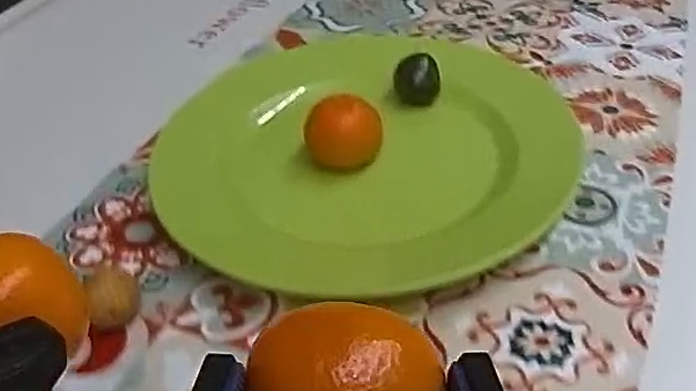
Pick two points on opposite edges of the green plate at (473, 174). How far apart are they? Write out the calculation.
Actual size ≈ 21.2 cm
Edge pixels: (150, 166), (580, 166)
Size in pixels = 580 - 150 = 430 px
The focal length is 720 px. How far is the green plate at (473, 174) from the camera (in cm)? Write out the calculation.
Depth = focal length × actual size / size in pixels = 720 × 21.2 / 430 = 35.5 cm
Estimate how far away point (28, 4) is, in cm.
62.8
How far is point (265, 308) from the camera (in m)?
0.298
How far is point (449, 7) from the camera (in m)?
0.525
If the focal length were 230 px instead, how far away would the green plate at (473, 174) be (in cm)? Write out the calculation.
Depth = focal length × actual size / size in pixels = 230 × 21.2 / 430 = 11.3 cm
